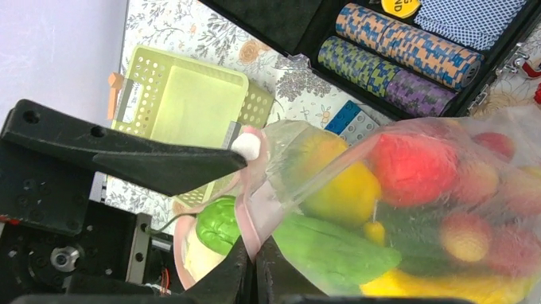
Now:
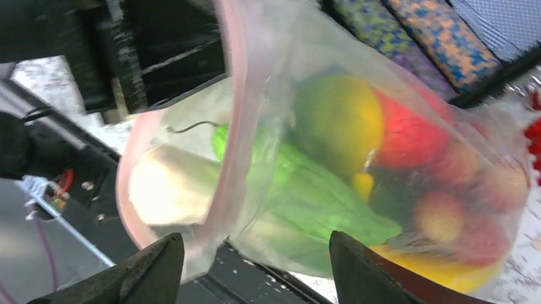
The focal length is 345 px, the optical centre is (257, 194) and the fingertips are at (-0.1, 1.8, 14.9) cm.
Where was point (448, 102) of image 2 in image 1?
[447, 117]
